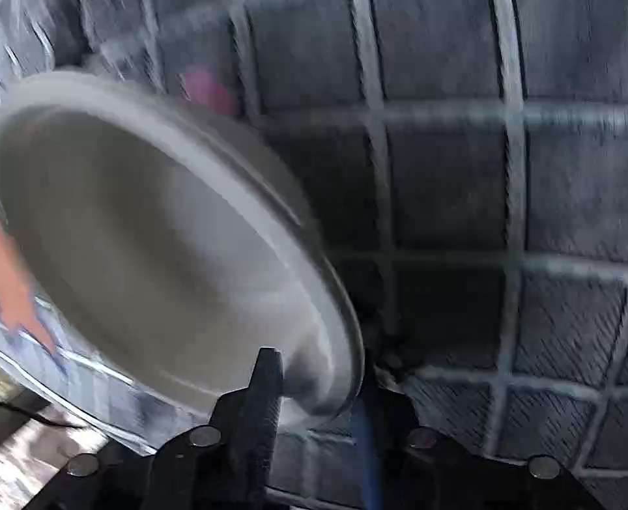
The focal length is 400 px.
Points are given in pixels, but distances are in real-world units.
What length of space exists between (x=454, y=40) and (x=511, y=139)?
34mm

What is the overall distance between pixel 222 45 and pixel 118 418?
259mm

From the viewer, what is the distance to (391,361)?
0.144 metres

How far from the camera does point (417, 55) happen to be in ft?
0.359

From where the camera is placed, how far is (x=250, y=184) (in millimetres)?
77

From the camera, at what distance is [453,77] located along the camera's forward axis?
0.107 metres

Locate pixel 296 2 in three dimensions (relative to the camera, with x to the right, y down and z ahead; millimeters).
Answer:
(-6, -86, 118)

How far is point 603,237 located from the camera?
0.101 m

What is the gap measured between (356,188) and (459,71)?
0.166ft

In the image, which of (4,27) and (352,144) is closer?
(352,144)

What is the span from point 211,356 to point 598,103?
15.9 centimetres

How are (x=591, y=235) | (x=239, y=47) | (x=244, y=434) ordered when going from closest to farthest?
(x=244, y=434) → (x=591, y=235) → (x=239, y=47)

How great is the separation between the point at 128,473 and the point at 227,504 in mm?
22

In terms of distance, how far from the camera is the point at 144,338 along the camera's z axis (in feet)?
0.504

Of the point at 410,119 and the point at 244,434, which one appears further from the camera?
the point at 410,119

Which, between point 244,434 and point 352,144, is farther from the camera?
point 352,144

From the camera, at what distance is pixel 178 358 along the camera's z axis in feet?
0.495

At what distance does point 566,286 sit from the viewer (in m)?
0.111

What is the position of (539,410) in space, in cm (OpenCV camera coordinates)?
(8.5, 5.8, 12.7)

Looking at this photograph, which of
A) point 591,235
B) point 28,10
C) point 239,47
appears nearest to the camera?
point 591,235

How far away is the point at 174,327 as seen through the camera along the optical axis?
0.154 m

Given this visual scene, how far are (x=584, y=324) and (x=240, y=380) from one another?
0.124 metres

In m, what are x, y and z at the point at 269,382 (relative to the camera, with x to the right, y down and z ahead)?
(-0.011, 0.033, 0.100)
